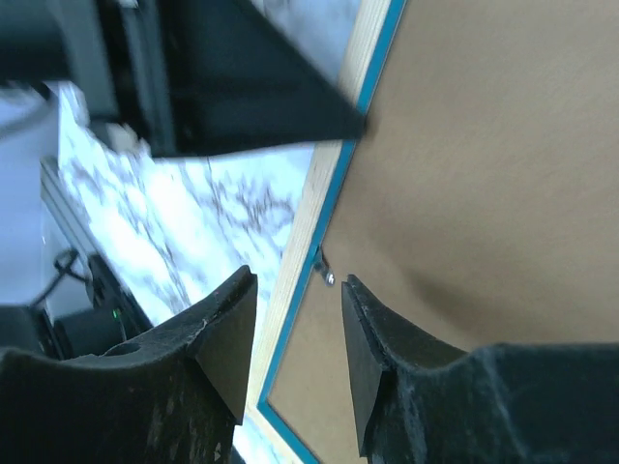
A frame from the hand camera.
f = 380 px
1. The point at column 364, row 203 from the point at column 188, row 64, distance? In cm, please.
Estimated: 9.6cm.
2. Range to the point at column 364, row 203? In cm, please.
Estimated at 18.2cm.
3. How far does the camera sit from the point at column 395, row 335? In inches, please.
3.3in.
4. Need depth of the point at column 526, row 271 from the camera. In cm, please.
Looks like 14.0cm.
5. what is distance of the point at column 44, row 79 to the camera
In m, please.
Its depth is about 0.133m.
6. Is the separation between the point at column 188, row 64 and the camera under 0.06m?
No
